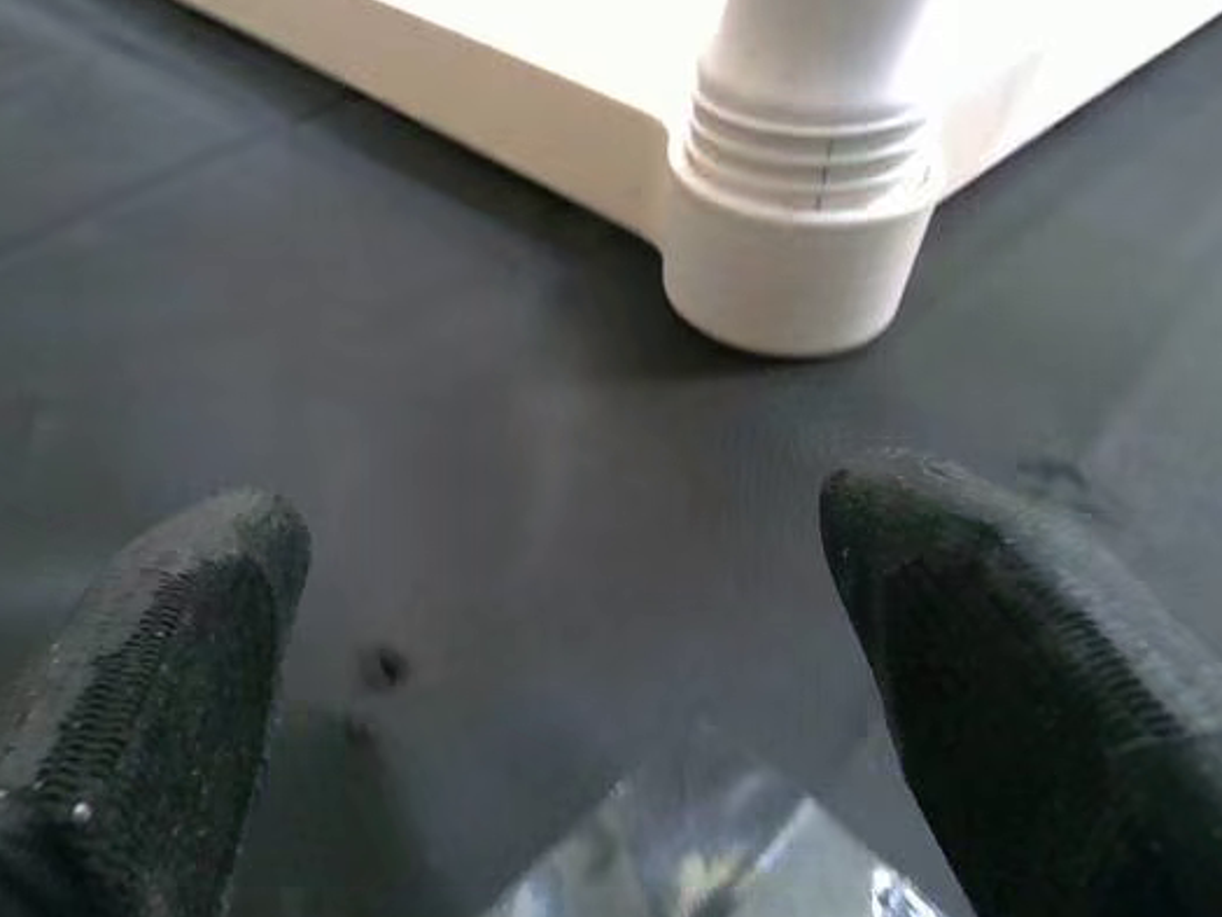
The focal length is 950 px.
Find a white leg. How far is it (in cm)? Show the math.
Pixel: (803, 192)
Endpoints: (698, 81), (930, 103)
Span in the image = sqrt((930 - 698)^2 + (103 - 81)^2) = 233 px
Actual span ≈ 3.8 cm
Distance from the camera = focal length * actual span / span in the image = 950 * 3.8 / 233 = 15.5 cm
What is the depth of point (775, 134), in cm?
15.5
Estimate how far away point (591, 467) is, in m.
0.17
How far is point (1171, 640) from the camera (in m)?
0.06
